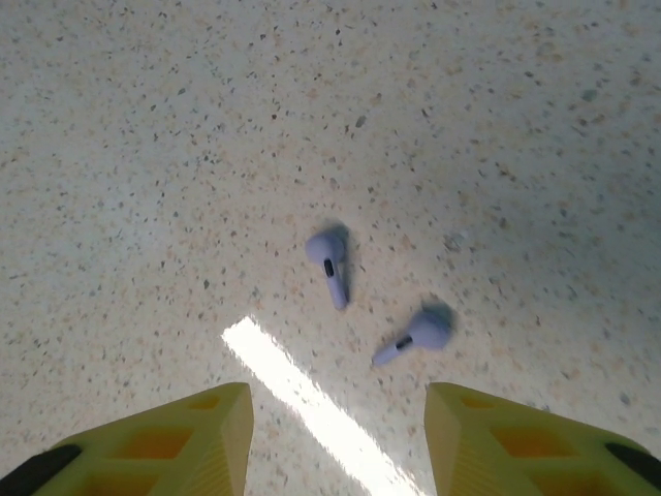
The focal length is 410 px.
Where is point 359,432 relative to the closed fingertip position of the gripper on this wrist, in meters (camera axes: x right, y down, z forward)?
(0.011, 0.043, 0.081)

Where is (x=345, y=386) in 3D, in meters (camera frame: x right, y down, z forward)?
(0.006, 0.058, 0.175)

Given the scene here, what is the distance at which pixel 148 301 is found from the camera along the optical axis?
20.9 cm

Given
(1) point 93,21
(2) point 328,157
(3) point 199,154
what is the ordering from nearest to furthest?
(2) point 328,157
(3) point 199,154
(1) point 93,21

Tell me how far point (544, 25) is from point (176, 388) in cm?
22.7

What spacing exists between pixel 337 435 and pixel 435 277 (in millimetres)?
82

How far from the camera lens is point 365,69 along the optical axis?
172 mm

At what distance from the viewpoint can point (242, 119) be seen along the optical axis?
0.625ft

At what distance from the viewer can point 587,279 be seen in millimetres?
146

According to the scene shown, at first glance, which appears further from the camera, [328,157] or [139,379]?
[139,379]

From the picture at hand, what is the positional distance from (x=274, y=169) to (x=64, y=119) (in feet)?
0.45

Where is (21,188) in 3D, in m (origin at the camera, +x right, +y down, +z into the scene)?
(-0.185, -0.038, 0.238)

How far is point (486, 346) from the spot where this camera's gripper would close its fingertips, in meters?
0.09

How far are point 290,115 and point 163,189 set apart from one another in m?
0.08

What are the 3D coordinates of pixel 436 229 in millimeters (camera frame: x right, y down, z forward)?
(42, -9, 163)

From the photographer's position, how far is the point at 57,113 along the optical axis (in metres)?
0.23

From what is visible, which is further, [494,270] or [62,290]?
[62,290]

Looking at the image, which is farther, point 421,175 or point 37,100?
point 37,100

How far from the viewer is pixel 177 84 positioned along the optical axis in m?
0.20

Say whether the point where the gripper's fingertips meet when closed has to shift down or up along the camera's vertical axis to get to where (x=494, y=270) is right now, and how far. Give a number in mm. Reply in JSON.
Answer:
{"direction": "up", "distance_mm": 28}

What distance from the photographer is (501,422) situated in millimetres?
71

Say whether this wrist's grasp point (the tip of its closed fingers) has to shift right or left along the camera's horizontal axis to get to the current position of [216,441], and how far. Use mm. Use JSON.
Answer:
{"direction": "left", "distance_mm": 21}

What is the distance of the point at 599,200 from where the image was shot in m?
0.14

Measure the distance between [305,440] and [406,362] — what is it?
2.36 inches

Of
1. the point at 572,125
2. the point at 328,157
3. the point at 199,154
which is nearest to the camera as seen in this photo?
the point at 572,125

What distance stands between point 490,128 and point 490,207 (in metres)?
0.03

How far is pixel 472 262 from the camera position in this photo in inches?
6.25
